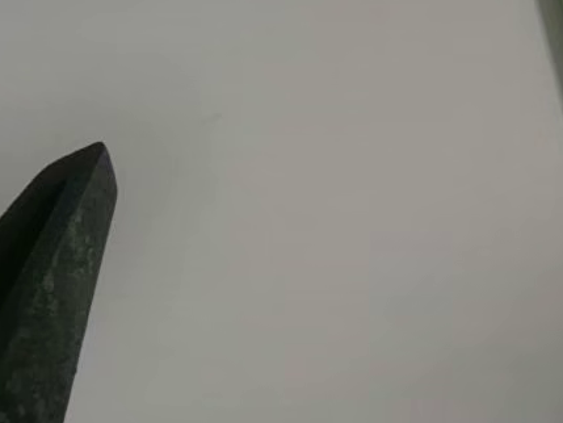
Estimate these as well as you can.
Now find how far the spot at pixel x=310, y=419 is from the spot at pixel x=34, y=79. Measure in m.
Looks like 0.168 metres.
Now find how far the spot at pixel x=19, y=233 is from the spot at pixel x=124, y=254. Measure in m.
Looks like 0.226 metres.
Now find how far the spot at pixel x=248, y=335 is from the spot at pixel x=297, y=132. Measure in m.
Looks like 0.081 metres.
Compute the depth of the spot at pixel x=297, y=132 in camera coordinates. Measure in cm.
Approximately 33.2 centimetres.
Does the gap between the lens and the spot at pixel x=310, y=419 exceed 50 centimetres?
No
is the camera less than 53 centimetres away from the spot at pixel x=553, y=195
Yes
